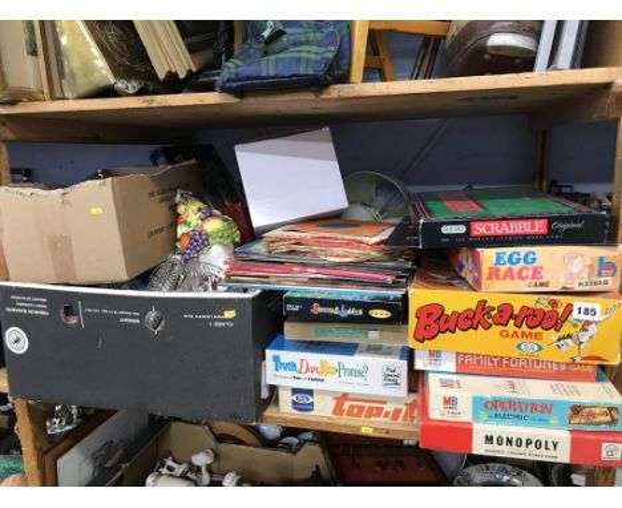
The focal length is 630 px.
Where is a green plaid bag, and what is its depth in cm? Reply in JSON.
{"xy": [289, 56], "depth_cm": 135.4}
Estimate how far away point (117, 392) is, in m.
1.51
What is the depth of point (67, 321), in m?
1.51
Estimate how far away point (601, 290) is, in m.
1.29
